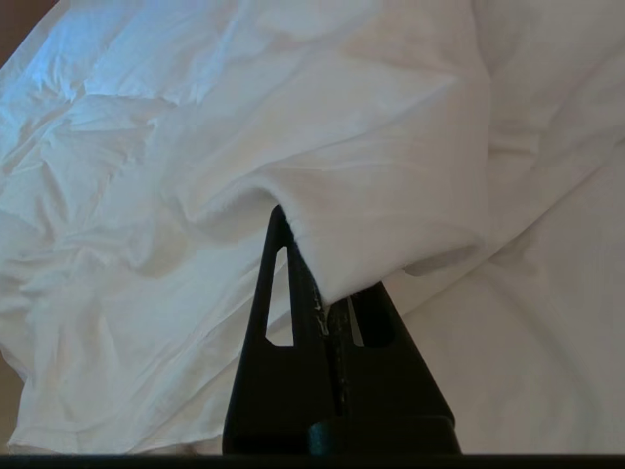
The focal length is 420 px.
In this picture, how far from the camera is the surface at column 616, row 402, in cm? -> Approximately 29.1 centimeters.
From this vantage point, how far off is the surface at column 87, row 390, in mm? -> That's 424 millimeters.
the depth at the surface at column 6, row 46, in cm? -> Maybe 132.6 centimeters.
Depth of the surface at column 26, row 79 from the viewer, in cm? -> About 88.3 centimeters.
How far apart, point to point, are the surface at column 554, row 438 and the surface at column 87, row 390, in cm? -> Around 42.4 centimeters, point to point.
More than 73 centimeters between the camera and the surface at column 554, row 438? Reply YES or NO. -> NO
